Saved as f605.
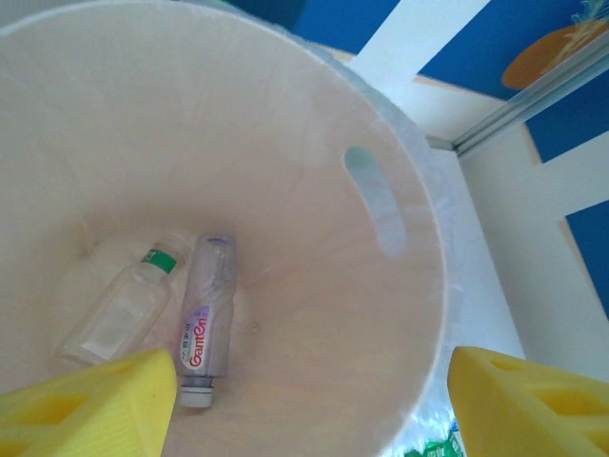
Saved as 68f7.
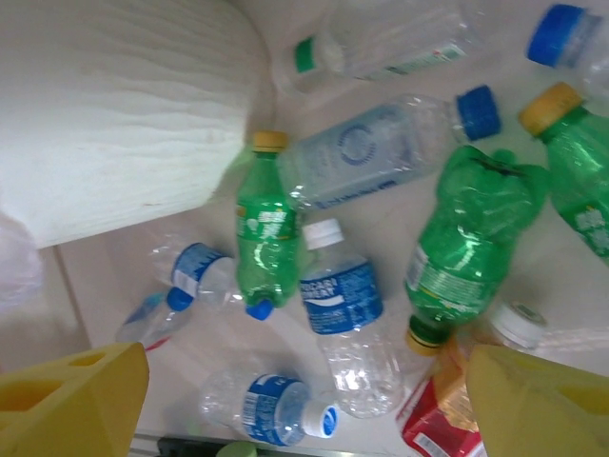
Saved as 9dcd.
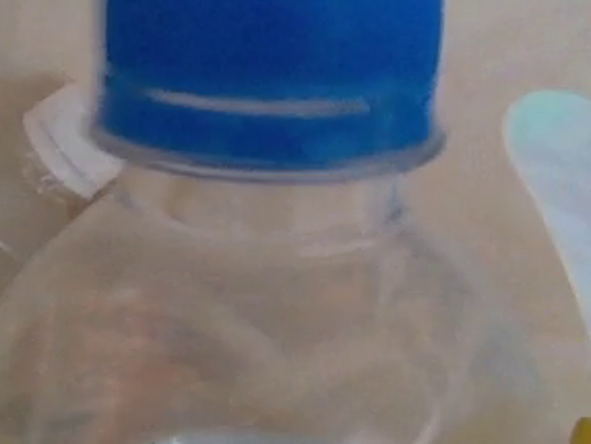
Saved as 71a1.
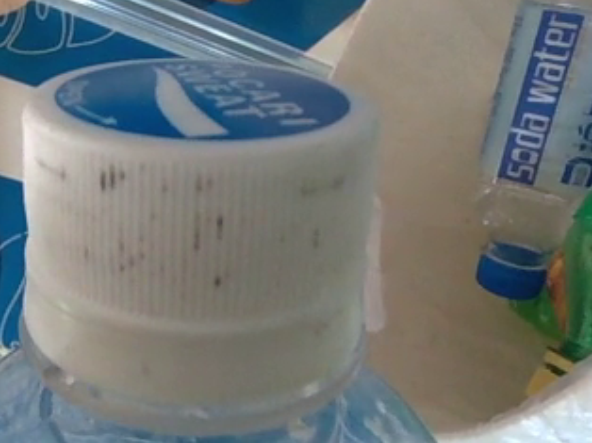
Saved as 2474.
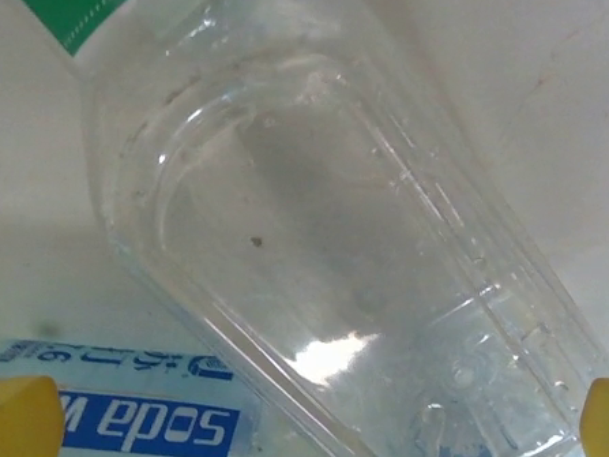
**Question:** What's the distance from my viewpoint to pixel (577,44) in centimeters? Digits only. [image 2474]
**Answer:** 12.1

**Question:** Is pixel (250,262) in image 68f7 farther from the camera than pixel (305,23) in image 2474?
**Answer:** yes

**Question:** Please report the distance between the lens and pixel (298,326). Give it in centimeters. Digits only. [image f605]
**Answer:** 36.1

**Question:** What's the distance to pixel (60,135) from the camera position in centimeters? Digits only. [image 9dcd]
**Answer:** 22.2

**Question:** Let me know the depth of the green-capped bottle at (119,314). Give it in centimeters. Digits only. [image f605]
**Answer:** 37.2

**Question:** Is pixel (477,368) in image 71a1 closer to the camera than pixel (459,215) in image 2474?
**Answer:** no

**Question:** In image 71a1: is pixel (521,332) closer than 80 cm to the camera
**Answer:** yes

